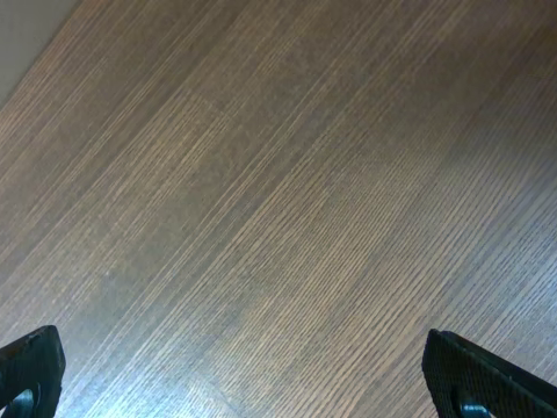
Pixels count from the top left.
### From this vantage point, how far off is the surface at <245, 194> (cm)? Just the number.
29.1

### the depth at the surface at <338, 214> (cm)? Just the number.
28.2

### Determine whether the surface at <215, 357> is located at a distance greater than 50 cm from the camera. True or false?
false

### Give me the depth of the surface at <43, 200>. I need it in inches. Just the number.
12.1

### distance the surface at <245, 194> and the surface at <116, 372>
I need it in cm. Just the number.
16.9

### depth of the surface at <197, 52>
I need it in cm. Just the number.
31.4

